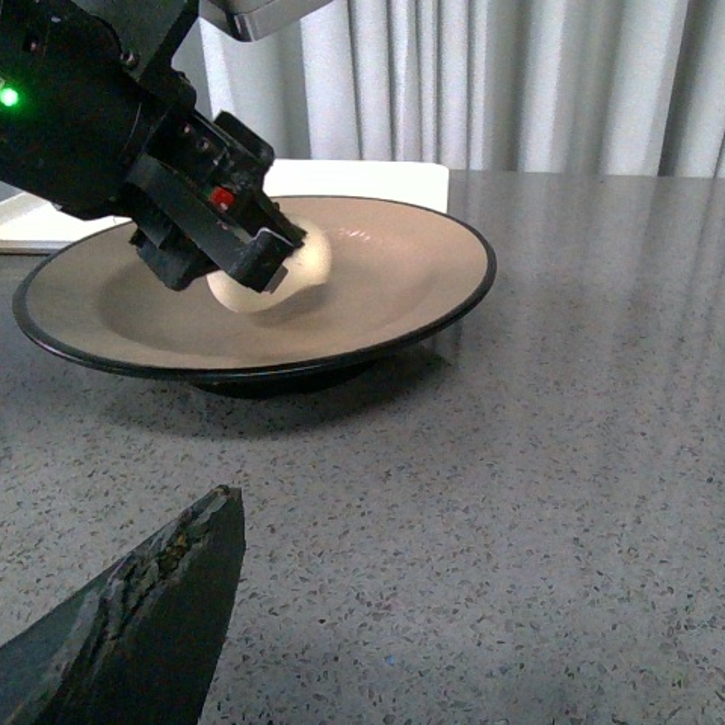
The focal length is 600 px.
The fingertips would come level with the plate at pixel (x=413, y=268) after a forward move of 245 millimeters.
The left/right gap between the gripper fingers and the plate at pixel (x=413, y=268) measures 17 millimeters left.
